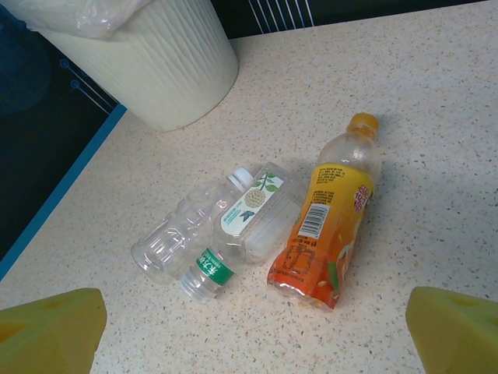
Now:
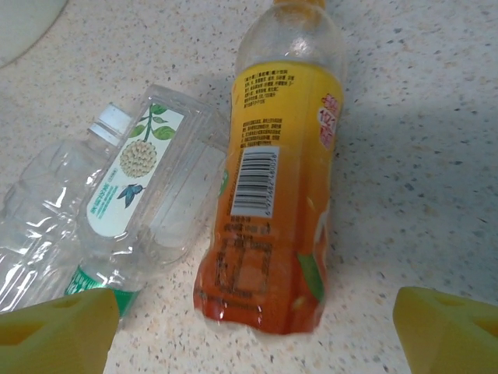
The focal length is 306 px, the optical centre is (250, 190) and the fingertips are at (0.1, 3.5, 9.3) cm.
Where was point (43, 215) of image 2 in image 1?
[197, 217]
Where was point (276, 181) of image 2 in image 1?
[324, 222]
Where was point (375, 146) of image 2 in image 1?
[393, 221]
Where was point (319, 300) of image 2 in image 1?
[335, 289]
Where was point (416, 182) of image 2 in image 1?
[413, 247]
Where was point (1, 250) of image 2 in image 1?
[172, 230]
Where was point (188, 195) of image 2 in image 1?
[276, 224]
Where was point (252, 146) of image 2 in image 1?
[316, 203]
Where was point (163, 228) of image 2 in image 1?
[253, 244]
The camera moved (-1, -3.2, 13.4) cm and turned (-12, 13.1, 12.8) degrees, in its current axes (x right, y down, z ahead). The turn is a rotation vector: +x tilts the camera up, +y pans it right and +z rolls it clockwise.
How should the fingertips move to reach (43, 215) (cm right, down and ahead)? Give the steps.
Match in image 1: (197, 217)
Lens distortion: small
Corrected for the turn = (197, 217) rotated by (12, -13.1, -12.8) degrees = (122, 173)
Disparity in x = 122 - 43 = 79 px
Pixels from centre = 122 - 250 = -128 px
Depth = (focal length · move right - pixels from centre · move ahead) / disparity = (306 · (-1) - (-128) · 13.4) / 79 = (-306 - (-1715.2)) / 79 = 1409.2 / 79 = 17.8 cm
Right of the camera ≈ -12.2 cm
Down from the camera ≈ 1.5 cm
From the fingertips = (right, down, depth) - fingertips = (-12.2, 1.5, 17.8) - (0.1, 3.5, 9.3) = (-12.3, -2.0, 8.5) cm
Between the fingers? no
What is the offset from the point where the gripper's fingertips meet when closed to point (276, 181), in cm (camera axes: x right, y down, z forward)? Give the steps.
Match in image 1: (324, 222)
Lens distortion: small
Corrected for the turn = (324, 222) rotated by (12, -13.1, -12.8) degrees = (251, 149)
Disparity in y = 149 - 181 = -32 px
Pixels from centre = 149 - 190 = -41 px
Depth = (focal length · move down - pixels from centre · move ahead) / disparity = (306 · (-3.2) - (-41) · 13.4) / (-32) = (-979.2 - (-549.4)) / (-32) = -429.8 / (-32) = 13.4 cm
Right of the camera = (x - centre x) · depth / focal length = (276 - 250) · 13.4 / 306 = 1.1 cm
Down from the camera = (y - centre y) · depth / focal length = (181 - 190) · 13.4 / 306 = -0.4 cm
From the fingertips = (right, down, depth) - fingertips = (1.1, -0.4, 13.4) - (0.1, 3.5, 9.3) = (1.0, -3.9, 4.1) cm
Between the fingers? no
